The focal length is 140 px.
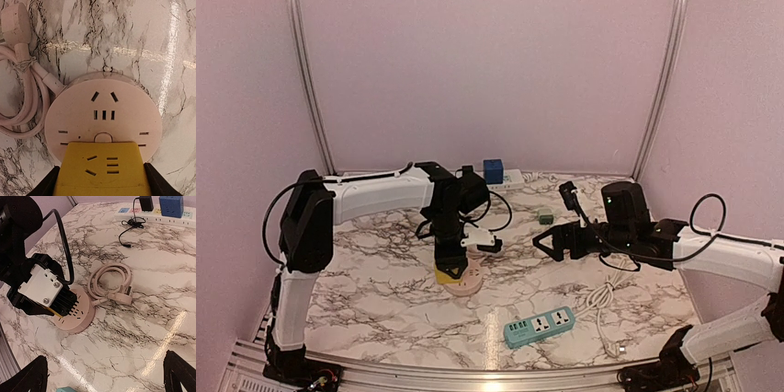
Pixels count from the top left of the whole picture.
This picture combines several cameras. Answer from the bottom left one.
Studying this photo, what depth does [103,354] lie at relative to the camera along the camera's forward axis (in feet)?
0.851

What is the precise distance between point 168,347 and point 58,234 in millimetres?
596

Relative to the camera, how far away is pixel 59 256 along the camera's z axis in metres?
0.482

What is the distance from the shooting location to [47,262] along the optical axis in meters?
0.221

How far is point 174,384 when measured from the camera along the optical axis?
76 mm

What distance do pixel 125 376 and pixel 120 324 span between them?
0.104 meters

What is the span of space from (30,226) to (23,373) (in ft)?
0.461

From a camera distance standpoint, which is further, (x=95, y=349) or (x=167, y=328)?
(x=95, y=349)

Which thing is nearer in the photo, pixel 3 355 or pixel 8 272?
pixel 8 272

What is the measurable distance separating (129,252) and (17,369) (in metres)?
0.459

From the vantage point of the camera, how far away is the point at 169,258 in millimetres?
298

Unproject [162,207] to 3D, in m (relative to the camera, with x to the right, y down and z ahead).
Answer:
(0.176, -0.236, 0.309)

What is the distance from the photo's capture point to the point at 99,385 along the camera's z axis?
231 mm

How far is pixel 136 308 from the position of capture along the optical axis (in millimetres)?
278

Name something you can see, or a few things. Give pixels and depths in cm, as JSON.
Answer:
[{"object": "white power strip", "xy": [168, 221], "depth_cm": 33.7}, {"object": "blue cube", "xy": [171, 203], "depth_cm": 28.1}]

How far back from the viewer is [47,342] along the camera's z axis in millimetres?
327

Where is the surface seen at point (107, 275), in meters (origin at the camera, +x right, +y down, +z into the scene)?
(0.023, -0.045, 0.348)

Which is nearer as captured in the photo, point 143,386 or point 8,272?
point 8,272
